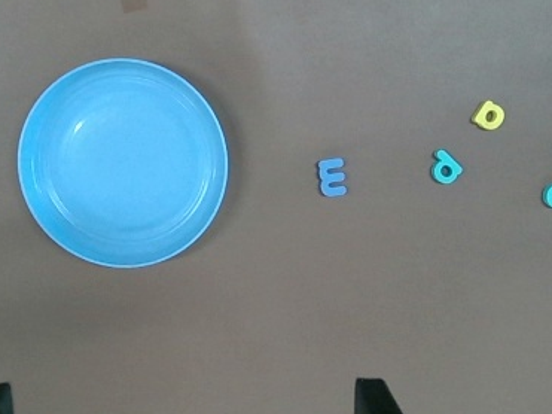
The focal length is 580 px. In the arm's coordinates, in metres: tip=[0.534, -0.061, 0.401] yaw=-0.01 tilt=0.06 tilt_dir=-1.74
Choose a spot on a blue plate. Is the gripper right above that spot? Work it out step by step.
Blue plate: at (125, 161)
Spot straight below the gripper: (216, 178)
Gap right in the image ≈ -0.088 m
Gap up in the image ≈ 0.016 m
Image right, in the arm's axes = (cos(yaw), sin(yaw)) = (cos(-0.01), sin(-0.01)) = (1.000, -0.010)
Image up, in the arm's axes = (-sin(yaw), cos(yaw)) = (0.010, 1.000)
Move = gap right × image right + gap up × image up = -0.088 × (1.000, -0.010) + 0.016 × (0.010, 1.000) = (-0.088, 0.017) m
New position = tip + move = (0.534, -0.061) + (-0.088, 0.017) = (0.446, -0.044) m
Length of the move = √((-0.088)² + 0.017²) = 0.090 m
Lined up (within 0.02 m)? 0.090 ≥ 0.02, so no
